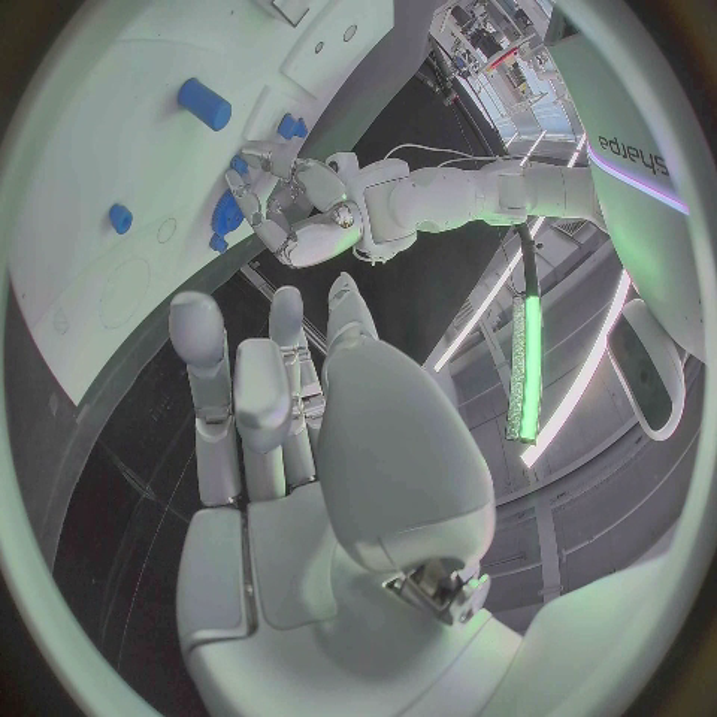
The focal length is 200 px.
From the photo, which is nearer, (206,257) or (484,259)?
(206,257)

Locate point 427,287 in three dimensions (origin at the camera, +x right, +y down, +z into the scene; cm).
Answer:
(42.9, -31.9, 106.9)

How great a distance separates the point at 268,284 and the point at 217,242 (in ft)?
2.897

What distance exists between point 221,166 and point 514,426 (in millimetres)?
743

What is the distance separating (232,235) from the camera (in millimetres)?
280

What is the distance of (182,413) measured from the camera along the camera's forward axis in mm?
576

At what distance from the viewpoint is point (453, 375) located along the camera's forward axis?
2744 mm

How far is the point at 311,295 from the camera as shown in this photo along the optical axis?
1.080 metres

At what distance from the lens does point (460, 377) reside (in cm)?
265.2

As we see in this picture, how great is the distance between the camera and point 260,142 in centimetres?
16.9

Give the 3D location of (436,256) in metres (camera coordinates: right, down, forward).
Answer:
(0.459, -0.442, 0.985)

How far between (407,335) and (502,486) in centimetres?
207.8

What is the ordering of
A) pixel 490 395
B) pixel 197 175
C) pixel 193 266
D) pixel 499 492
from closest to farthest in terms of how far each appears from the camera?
1. pixel 197 175
2. pixel 193 266
3. pixel 499 492
4. pixel 490 395

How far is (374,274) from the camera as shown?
1037 millimetres

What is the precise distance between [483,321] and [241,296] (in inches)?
106.94

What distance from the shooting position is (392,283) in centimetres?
106.0

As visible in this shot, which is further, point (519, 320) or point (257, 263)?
point (257, 263)

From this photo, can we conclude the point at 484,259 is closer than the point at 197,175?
No

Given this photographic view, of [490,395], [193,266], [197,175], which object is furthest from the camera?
[490,395]

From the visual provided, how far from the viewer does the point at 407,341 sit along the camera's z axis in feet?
4.049

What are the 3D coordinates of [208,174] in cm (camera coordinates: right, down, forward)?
(-14.3, -14.7, 13.8)

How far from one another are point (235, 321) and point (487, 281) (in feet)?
11.017

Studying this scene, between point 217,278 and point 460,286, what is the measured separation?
118.2 centimetres
